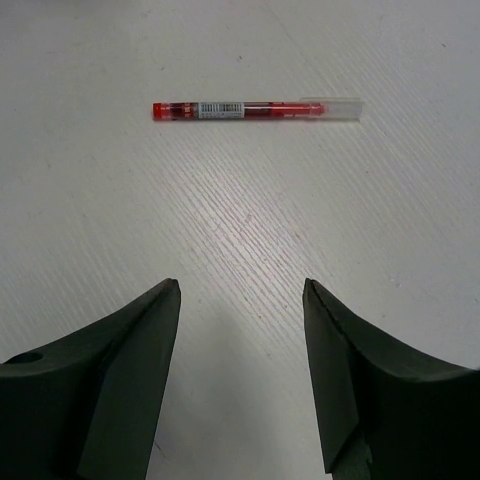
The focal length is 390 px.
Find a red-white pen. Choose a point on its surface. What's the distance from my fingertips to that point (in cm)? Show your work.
Where the fingertips would meet: pixel (240, 289), depth ≈ 14.9 cm
Red-white pen: pixel (315, 109), depth ≈ 26.3 cm
Forward = object depth - fingertip depth = 26.3 - 14.9 = 11.4 cm
Right of the fingertips ≈ 4.5 cm
Down from the fingertips ≈ -10.8 cm
Total distance = sqrt(forward^2 + right^2 + down^2) = sqrt(11.4^2 + 4.5^2 + (-10.8)^2) = 16.3 cm
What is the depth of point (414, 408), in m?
0.05
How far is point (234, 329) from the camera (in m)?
0.24
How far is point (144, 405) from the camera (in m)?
0.10
